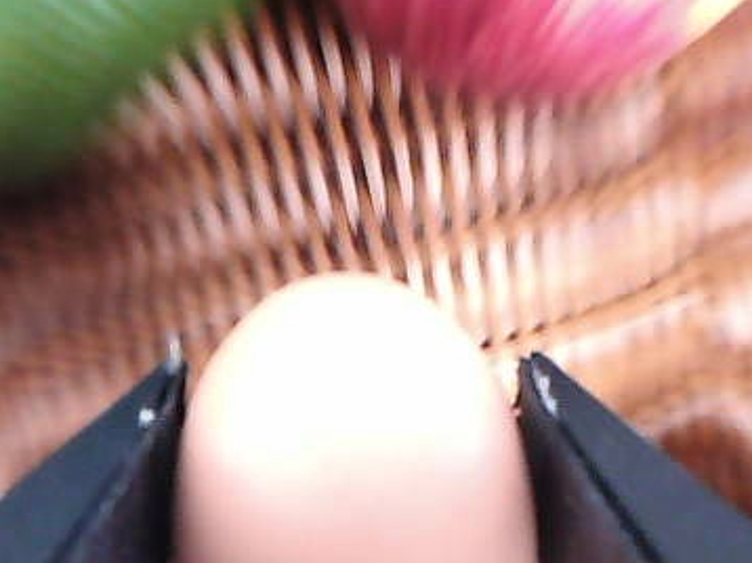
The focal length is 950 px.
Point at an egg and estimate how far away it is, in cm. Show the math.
Location: (356, 507)
Edge pixels: (179, 469), (526, 469)
Apparent size = 526 - 179 = 347 px
Physical size: about 4.0 cm
Distance from the camera = focal length * physical size / apparent size = 950 * 4.0 / 347 = 11.0 cm
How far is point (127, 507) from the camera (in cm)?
9.5
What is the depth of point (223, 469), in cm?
10.6
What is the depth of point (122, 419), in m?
0.107
